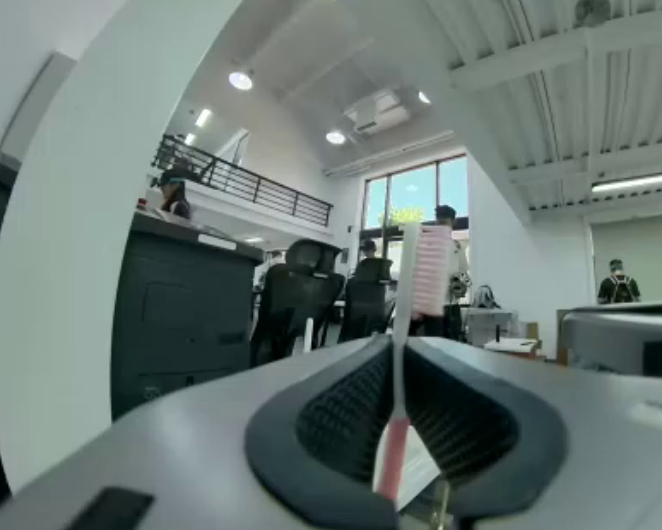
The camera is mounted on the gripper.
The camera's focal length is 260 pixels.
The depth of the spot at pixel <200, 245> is 75.0 cm.
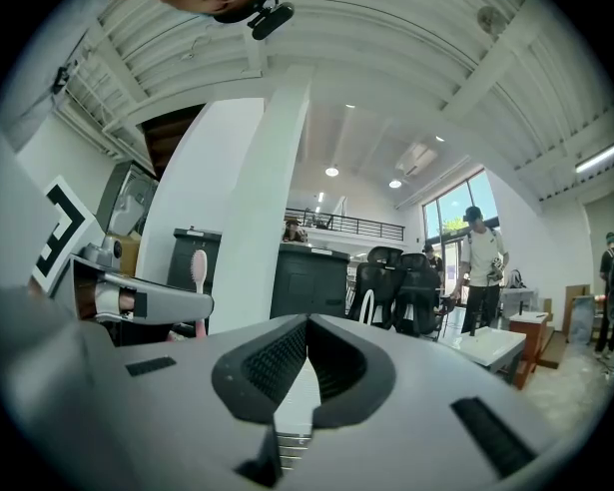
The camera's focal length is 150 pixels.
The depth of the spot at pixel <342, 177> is 619.7 cm.
